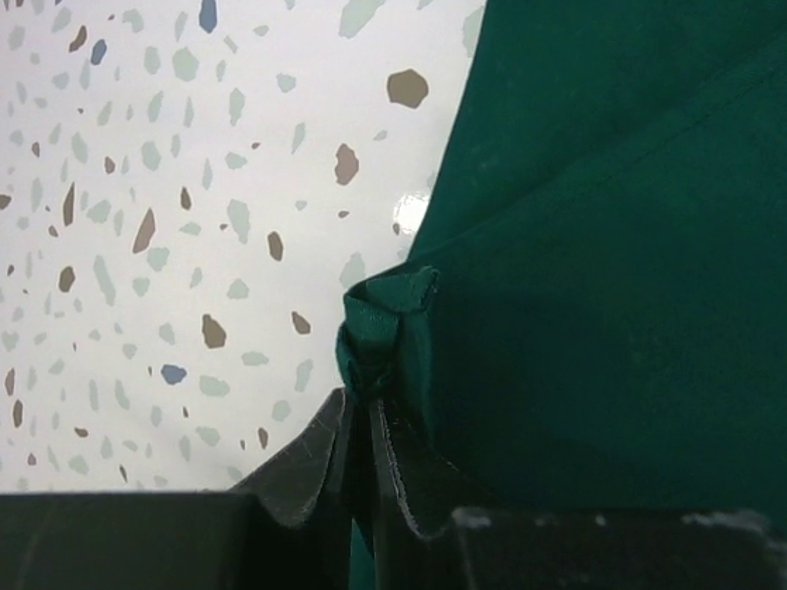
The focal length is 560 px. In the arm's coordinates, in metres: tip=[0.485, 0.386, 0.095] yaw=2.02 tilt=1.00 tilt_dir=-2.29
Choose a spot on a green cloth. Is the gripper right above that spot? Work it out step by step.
Green cloth: pixel (587, 325)
Spot straight below the gripper: (439, 388)
Offset right in the picture ≈ 0.048 m
Offset up in the picture ≈ 0.021 m
Picture right, in the arm's axes = (cos(yaw), sin(yaw)) = (cos(2.02), sin(2.02)) = (-0.434, 0.901)
Picture up, in the arm's axes = (-sin(yaw), cos(yaw)) = (-0.901, -0.434)
Move = offset right × picture right + offset up × picture up = 0.048 × (-0.434, 0.901) + 0.021 × (-0.901, -0.434) = (-0.040, 0.034) m
Target = tip + move = (0.485, 0.386) + (-0.040, 0.034) = (0.445, 0.420) m
Distance to move = √((-0.040)² + 0.034²) = 0.052 m
Lined up (within 0.02 m)? 0.052 ≥ 0.02, so no
